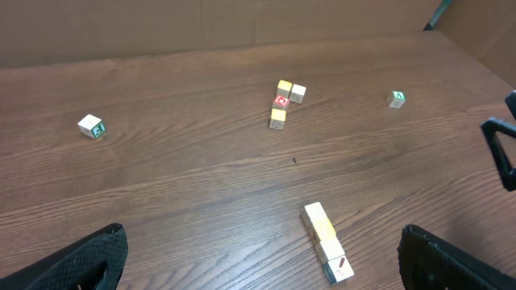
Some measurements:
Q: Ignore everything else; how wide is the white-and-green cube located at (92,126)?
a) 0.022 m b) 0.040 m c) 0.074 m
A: b
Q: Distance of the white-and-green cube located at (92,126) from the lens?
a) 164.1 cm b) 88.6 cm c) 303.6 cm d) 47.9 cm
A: d
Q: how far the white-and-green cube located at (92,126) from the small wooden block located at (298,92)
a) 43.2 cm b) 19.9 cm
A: a
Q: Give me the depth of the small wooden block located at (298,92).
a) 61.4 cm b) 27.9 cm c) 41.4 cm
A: a
